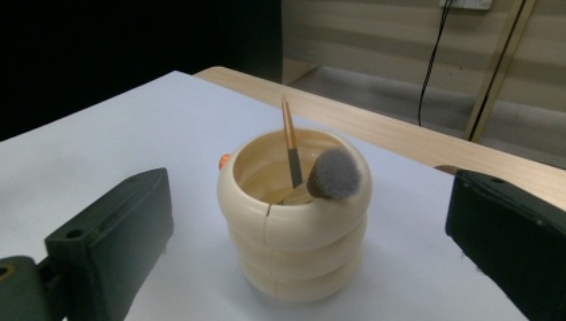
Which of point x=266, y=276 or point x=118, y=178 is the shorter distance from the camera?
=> point x=266, y=276
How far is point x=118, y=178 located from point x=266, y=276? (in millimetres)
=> 246 millimeters
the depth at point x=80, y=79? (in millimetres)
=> 842 millimeters
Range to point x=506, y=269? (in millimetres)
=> 66 millimeters
